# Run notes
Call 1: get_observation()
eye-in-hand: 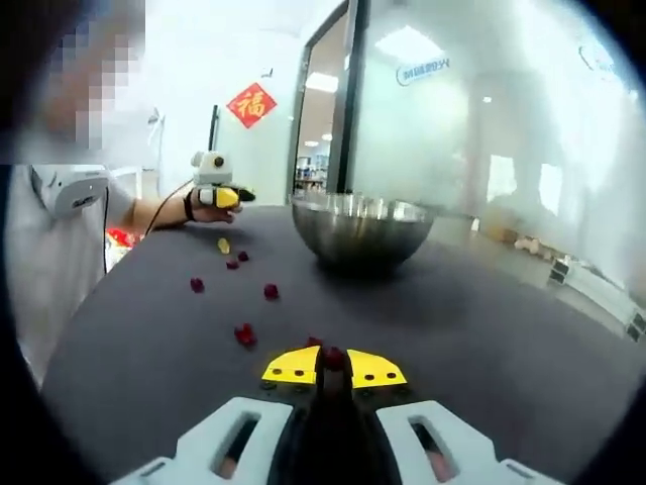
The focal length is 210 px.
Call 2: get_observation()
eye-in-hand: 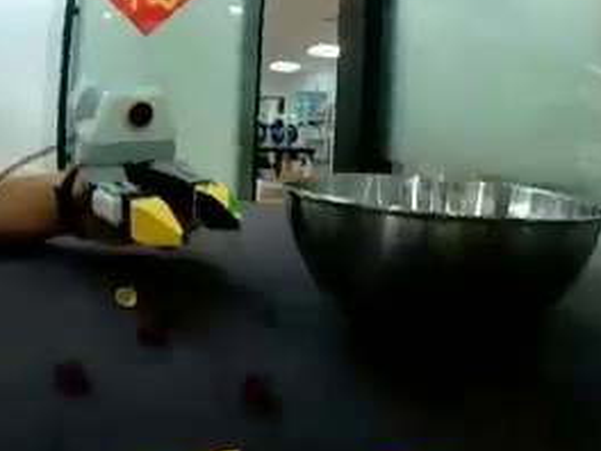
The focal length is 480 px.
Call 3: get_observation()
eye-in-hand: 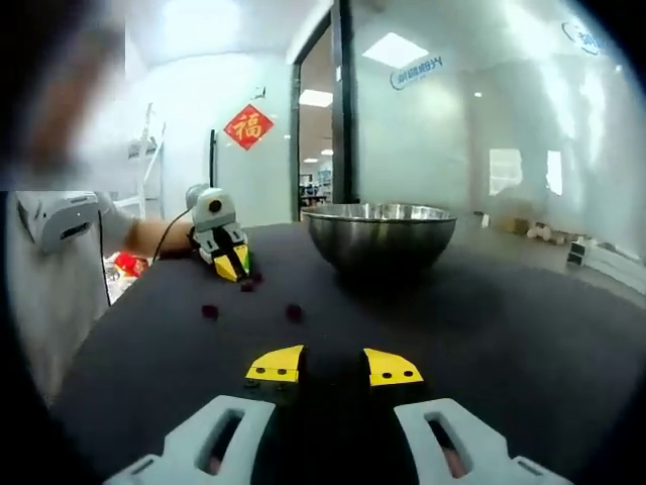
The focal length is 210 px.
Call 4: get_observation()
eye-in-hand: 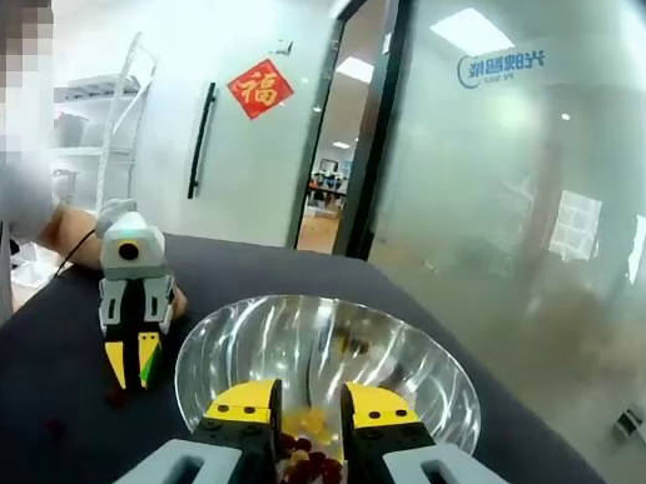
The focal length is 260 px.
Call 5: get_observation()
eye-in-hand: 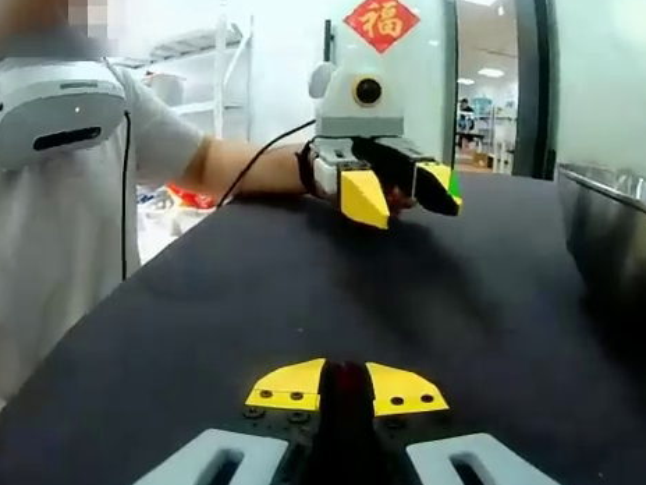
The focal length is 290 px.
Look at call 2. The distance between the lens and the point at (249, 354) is 9.9 inches.
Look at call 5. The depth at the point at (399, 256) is 9.0 inches.
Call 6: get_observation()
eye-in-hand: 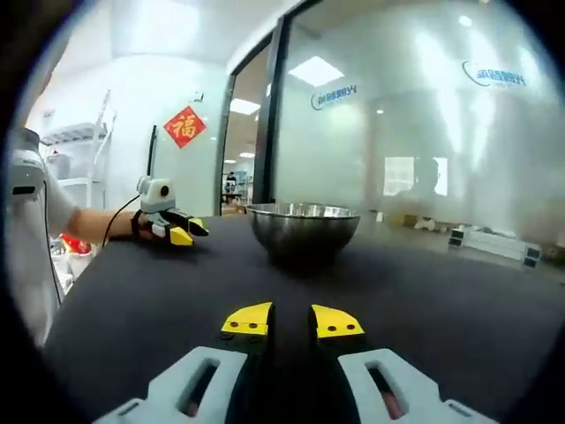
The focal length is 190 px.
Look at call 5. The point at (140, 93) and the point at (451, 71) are 65.2 inches apart.
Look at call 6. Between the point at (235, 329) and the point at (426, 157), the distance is 23.0 inches.
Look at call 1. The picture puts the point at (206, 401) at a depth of 3.3 inches.
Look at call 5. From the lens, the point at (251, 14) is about 61.3 inches away.
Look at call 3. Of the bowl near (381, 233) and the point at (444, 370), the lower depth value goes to the point at (444, 370).
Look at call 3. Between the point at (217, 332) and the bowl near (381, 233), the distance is 6.7 inches.
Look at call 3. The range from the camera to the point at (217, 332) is 6.2 inches.
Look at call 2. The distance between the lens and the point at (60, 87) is 65.4 inches.
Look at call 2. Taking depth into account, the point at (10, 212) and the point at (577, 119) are 26.3 inches apart.
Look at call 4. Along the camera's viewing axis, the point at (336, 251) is 36.3 inches out.
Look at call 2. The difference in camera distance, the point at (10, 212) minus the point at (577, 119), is -4.7 inches.
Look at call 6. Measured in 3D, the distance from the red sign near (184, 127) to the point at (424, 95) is 76.1 inches.
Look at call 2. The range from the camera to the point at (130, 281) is 14.3 inches.
